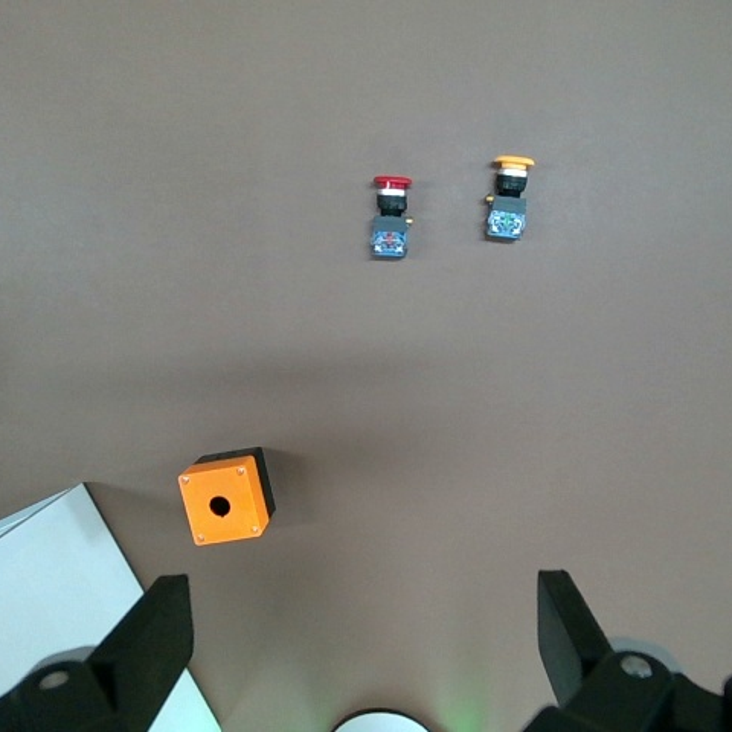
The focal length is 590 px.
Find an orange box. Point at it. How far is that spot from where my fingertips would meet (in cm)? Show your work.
Where the fingertips would meet: pixel (364, 583), depth ≈ 16.4 cm
Orange box: pixel (227, 499), depth ≈ 61.2 cm
Ahead = object depth - fingertip depth = 61.2 - 16.4 = 44.8 cm
Right of the fingertips ≈ -17.1 cm
Down from the fingertips ≈ 7.6 cm
Straight-line distance = √(ahead² + right² + down²) = √(44.8² + (-17.1)² + 7.6²) = 48.6 cm
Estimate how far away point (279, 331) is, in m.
0.629
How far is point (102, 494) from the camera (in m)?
0.668
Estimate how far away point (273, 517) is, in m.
0.668
